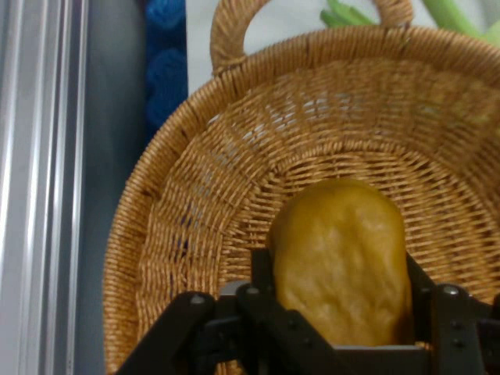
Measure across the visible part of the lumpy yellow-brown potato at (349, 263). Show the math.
Real size ~ 4.3 cm
Edge pixels: (272, 272), (406, 258)
Size in pixels = sqrt((406 - 272)**2 + (272 - 258)**2) = 135 px
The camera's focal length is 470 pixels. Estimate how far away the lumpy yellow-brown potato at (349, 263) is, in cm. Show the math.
Distance = focal length * real size / size in pixels = 470 * 4.3 / 135 = 15.0 cm
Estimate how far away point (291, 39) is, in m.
0.276
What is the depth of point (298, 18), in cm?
36.2
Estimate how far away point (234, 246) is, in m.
0.314
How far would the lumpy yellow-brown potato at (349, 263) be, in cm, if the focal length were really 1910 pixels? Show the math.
Distance = focal length * real size / size in pixels = 1910 * 4.3 / 135 = 60.8 cm
